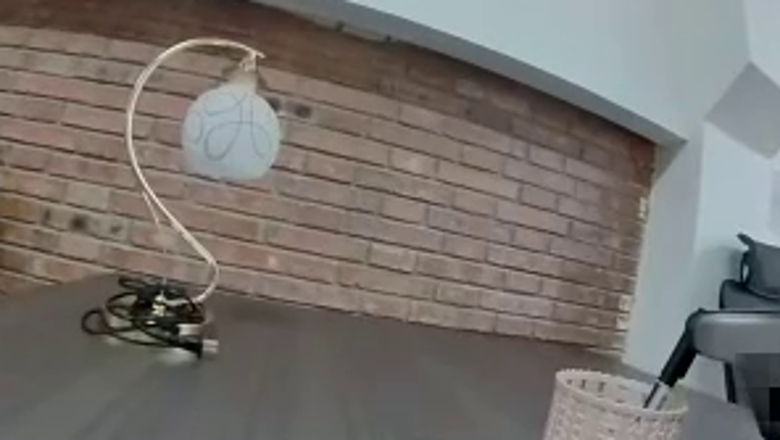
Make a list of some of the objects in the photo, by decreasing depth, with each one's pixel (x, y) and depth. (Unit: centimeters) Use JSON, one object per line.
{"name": "white globe lamp", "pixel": [230, 133], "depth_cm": 46.0}
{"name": "white table lamp", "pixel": [230, 133], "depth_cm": 46.0}
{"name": "black cable bundle", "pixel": [156, 312], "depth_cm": 45.2}

